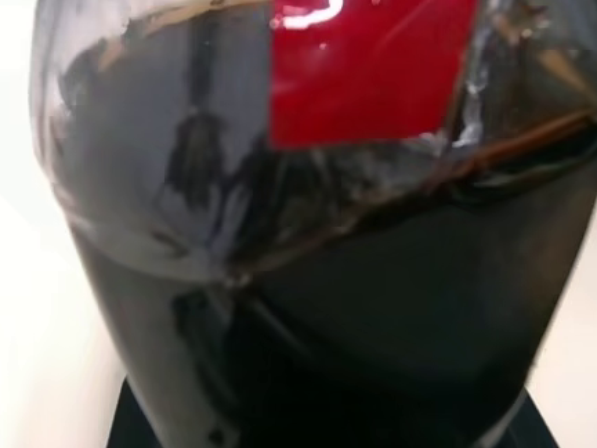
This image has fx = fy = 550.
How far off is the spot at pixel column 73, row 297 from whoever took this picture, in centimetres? 19.4 cm
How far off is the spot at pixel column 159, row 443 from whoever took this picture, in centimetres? 6.5 cm
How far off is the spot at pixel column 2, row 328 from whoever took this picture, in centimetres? 18.3 cm
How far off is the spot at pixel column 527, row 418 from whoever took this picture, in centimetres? 7.1 cm
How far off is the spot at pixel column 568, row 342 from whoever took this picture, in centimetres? 17.7 cm
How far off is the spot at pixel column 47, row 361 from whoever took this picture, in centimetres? 17.3 cm
